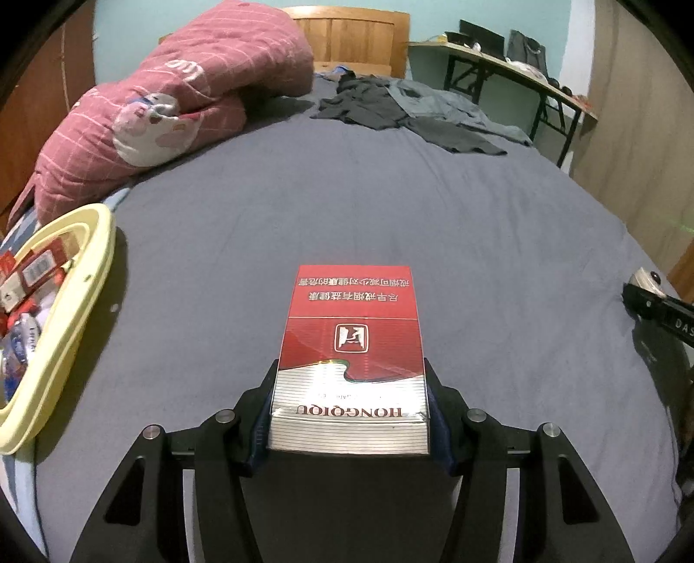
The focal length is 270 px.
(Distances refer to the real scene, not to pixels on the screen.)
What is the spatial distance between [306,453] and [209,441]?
32mm

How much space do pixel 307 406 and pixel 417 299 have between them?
3.71 inches

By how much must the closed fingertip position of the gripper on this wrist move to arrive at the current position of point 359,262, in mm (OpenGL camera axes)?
(5, 57, -43)

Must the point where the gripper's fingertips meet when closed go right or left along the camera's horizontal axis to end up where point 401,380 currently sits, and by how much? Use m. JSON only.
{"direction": "right", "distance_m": 0.019}

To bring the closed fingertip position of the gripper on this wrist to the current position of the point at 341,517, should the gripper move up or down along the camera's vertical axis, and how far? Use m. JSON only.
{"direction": "down", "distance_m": 0.057}

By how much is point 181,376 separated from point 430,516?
0.140 metres

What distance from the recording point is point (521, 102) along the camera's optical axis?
1.244 m

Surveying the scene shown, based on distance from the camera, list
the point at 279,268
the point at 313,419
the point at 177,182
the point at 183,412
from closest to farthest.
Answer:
1. the point at 313,419
2. the point at 183,412
3. the point at 279,268
4. the point at 177,182

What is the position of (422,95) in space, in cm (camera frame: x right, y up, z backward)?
(14.4, 40.6, -41.4)

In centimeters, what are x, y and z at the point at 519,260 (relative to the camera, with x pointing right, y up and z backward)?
(13.3, 2.8, -18.1)

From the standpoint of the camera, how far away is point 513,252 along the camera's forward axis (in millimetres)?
187

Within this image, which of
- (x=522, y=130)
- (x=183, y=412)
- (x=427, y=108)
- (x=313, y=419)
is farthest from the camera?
(x=522, y=130)

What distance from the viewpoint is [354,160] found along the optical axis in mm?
279

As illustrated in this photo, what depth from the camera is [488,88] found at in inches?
47.40

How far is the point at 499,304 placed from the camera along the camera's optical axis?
154 mm

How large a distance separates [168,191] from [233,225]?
0.143 m

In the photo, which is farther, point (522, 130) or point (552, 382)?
point (522, 130)

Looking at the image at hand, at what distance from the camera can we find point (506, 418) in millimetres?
109

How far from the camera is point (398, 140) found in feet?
1.103

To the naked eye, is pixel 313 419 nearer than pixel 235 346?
Yes

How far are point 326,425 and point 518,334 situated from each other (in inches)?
4.96

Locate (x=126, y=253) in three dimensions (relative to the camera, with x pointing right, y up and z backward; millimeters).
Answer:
(-205, 39, -177)

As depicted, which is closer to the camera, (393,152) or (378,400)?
(378,400)

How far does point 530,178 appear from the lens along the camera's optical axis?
299mm

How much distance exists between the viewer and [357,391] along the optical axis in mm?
91

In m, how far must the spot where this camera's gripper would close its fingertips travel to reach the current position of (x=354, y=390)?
0.040

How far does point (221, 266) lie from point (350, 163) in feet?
0.620
